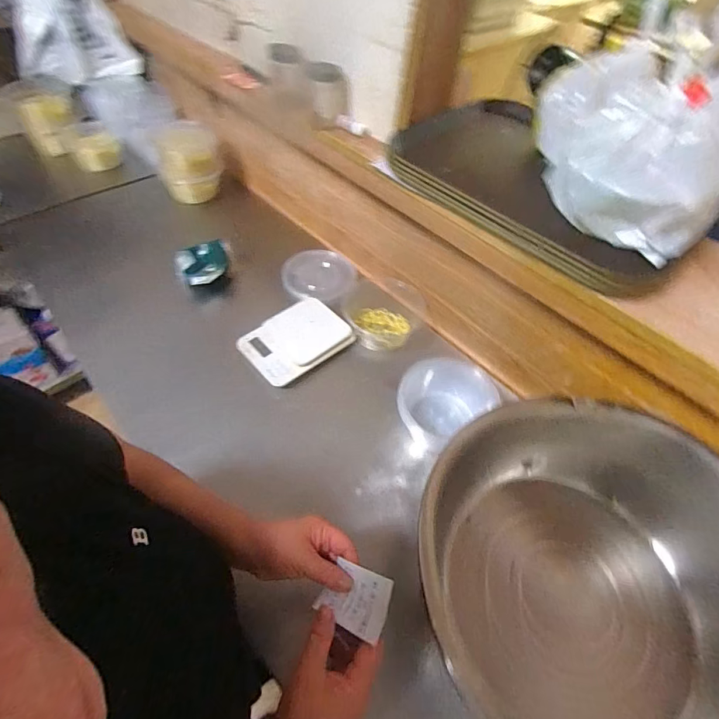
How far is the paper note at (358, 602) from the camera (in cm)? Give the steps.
Edge pixels: (317, 596), (383, 628)
Real span ≈ 7.1 cm
Apparent span = √((383 − 317)² + (628 − 596)²) = 73 px
Focal length ≈ 410 px
Depth = focal length × real span / apparent span = 410 × 7.1 / 73 = 39.9 cm
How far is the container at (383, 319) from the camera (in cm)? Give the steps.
Edge pixels: (340, 309), (425, 309)
Real span ≈ 18.3 cm
Apparent span = 425 − 340 = 85 px
Depth = focal length × real span / apparent span = 410 × 18.3 / 85 = 88.3 cm
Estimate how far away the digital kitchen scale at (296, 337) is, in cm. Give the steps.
Edge pixels: (255, 370), (338, 316)
Real span ≈ 19.5 cm
Apparent span = √((338 − 255)² + (370 − 316)²) = 99 px
Depth = focal length × real span / apparent span = 410 × 19.5 / 99 = 80.8 cm
